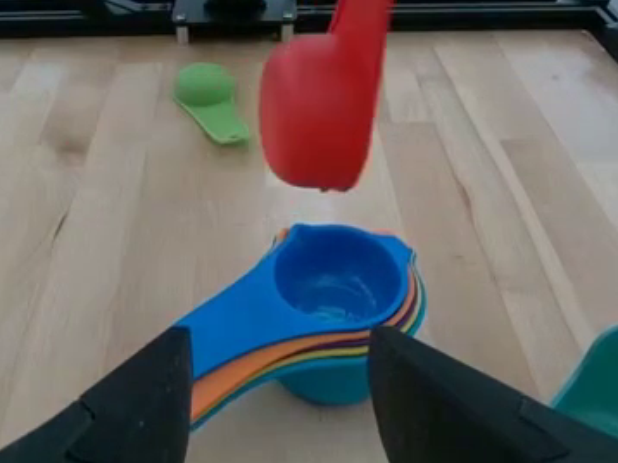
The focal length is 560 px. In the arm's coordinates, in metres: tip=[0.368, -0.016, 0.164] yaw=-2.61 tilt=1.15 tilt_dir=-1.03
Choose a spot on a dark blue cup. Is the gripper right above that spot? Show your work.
Dark blue cup: pixel (330, 280)
Where the gripper would land: below the image
Offset right in the image ≈ 0.037 m
Offset up in the image ≈ 0.137 m
Image right, in the arm's axes = (cos(yaw), sin(yaw)) = (cos(-2.61), sin(-2.61)) = (-0.862, -0.507)
Image up, in the arm's axes = (-sin(yaw), cos(yaw)) = (0.507, -0.862)
Move = offset right · image right + offset up · image up = 0.037 · (-0.862, -0.507) + 0.137 · (0.507, -0.862) = (0.038, -0.137) m
New position = tip + move = (0.368, -0.016) + (0.038, -0.137) = (0.406, -0.153) m
Distance to move = √(0.038² + (-0.137)²) = 0.142 m
Lined up (within 0.02 m)? 0.142 ≥ 0.02, so no
